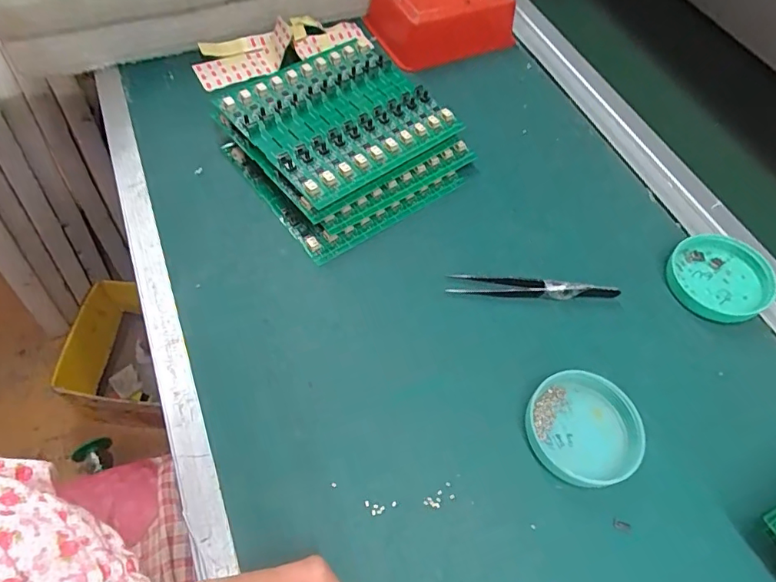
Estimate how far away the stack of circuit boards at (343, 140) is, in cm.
38.8
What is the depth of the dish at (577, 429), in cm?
29.4
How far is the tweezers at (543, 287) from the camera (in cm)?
34.2
